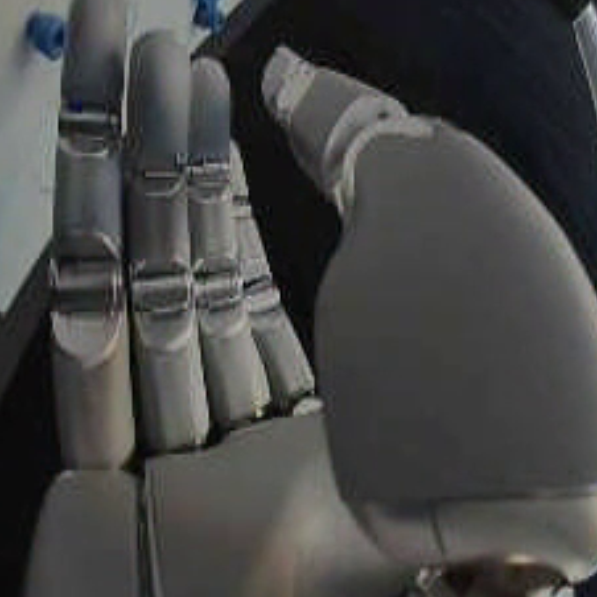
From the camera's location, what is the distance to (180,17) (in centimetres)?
23.4

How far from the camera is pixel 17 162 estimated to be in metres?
0.147

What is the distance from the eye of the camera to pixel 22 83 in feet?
0.391

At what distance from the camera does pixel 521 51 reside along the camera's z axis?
1.350 meters

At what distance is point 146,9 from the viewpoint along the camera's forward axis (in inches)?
7.27

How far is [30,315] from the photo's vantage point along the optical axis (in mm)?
259

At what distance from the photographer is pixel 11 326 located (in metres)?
0.234

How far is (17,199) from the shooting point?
0.533 ft
